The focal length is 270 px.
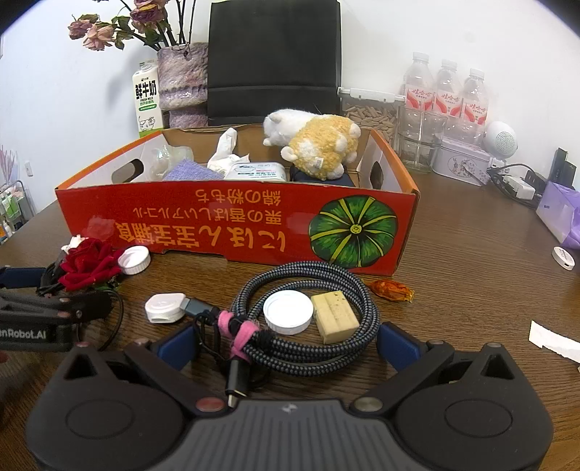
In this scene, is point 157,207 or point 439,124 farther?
point 439,124

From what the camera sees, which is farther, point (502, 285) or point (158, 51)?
point (158, 51)

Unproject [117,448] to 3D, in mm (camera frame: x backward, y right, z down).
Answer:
(-35, -34, 36)

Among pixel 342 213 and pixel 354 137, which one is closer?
pixel 342 213

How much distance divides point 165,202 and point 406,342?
180 mm

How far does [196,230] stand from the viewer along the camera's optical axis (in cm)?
19.5

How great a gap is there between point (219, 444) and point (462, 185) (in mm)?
487

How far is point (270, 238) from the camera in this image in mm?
191

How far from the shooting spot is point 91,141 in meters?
0.712

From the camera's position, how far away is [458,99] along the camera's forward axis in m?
0.381

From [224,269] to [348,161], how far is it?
18.0 cm

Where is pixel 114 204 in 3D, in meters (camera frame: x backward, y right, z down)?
(-0.189, -0.149, -0.048)

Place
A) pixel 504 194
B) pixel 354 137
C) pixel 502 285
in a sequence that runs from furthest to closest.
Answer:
pixel 504 194
pixel 354 137
pixel 502 285

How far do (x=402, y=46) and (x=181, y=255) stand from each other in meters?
0.566

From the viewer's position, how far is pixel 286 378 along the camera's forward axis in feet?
0.447

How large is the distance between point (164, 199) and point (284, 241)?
9.5cm

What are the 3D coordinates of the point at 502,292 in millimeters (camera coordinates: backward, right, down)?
(-184, 187, 27)

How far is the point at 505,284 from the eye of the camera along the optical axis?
191 millimetres

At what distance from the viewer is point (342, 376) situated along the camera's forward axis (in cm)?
13.7

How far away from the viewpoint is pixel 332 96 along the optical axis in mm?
401

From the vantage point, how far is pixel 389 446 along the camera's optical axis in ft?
0.135

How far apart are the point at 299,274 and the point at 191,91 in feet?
1.624

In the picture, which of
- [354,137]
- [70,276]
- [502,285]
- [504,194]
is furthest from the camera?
[504,194]
